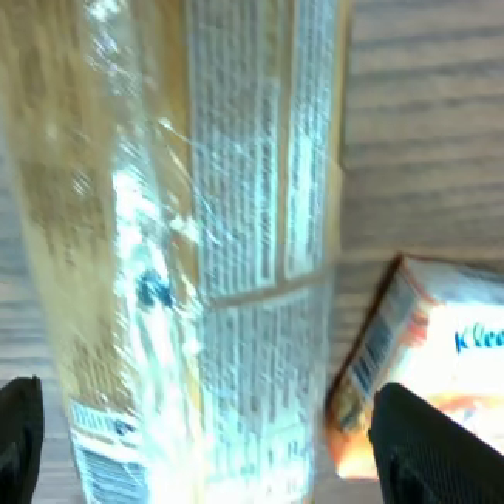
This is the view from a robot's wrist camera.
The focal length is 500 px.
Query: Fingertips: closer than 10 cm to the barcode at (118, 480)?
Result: Yes
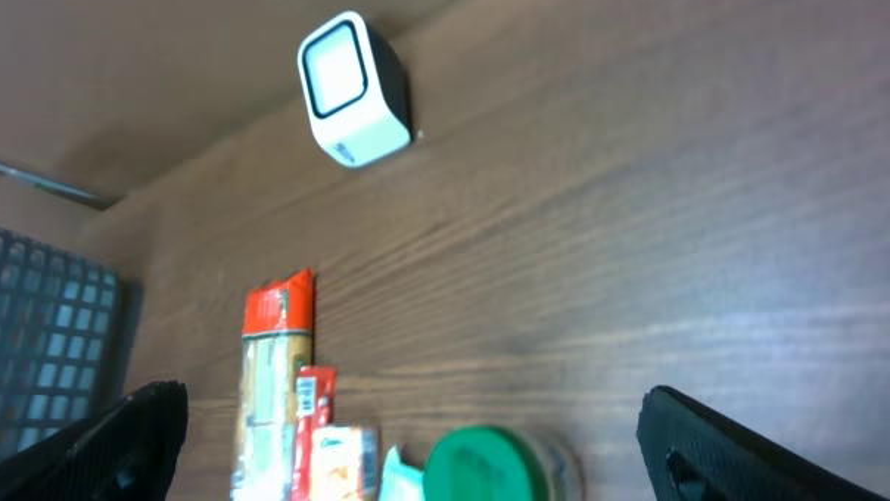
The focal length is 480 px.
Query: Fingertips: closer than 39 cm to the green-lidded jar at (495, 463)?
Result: Yes
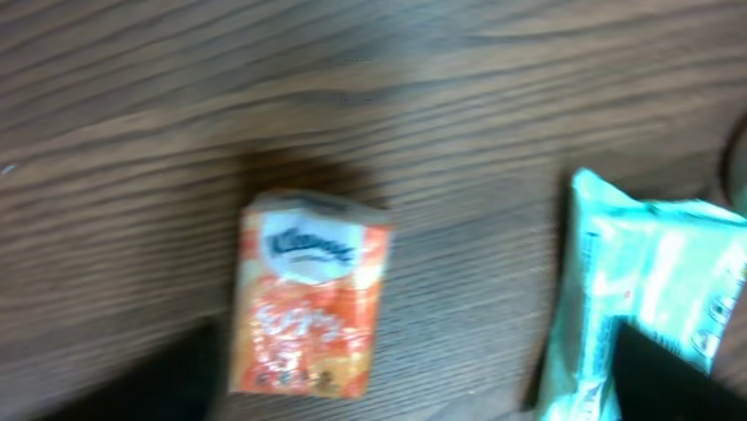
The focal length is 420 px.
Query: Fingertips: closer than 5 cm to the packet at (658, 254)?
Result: No
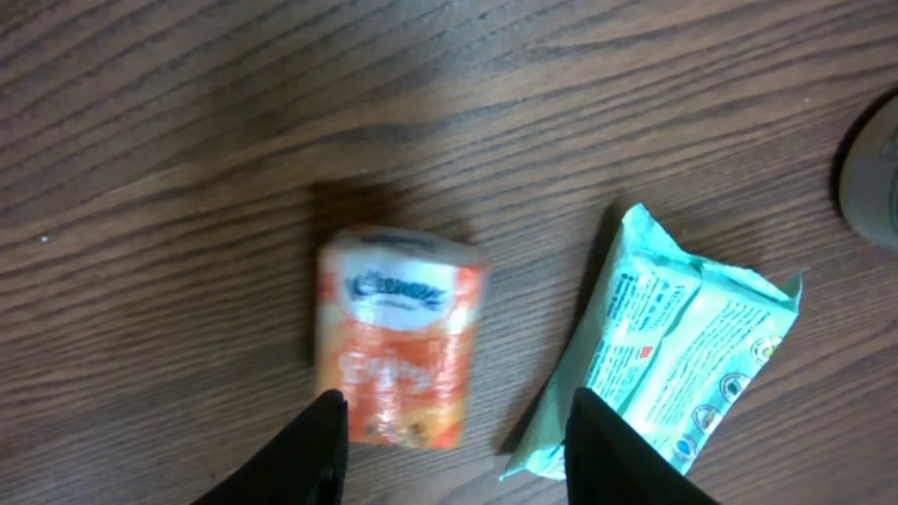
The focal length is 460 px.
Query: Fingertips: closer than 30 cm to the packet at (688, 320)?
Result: Yes
